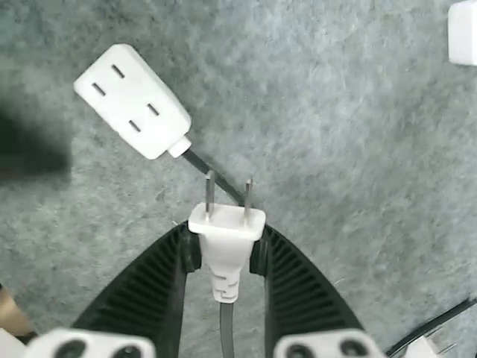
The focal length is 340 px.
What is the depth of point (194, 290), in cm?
21.7
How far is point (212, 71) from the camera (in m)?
0.174
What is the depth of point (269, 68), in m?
0.176
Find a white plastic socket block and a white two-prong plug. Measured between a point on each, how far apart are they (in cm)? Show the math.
White plastic socket block: at (120, 86), depth ≈ 15.5 cm
White two-prong plug: at (229, 229), depth ≈ 11.7 cm
Gap in the image plane ≈ 7.9 cm
Depth gap = 15.5 − 11.7 = 3.8 cm
Total distance = √(gap in the image plane² + depth gap²) = √(7.9² + 3.8²) = 8.8 cm
